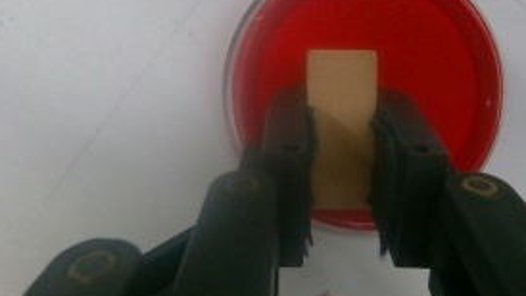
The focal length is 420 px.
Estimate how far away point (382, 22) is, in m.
0.119
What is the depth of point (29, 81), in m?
0.119
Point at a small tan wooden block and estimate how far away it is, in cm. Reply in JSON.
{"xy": [340, 70], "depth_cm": 9.2}
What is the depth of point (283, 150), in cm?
7.6
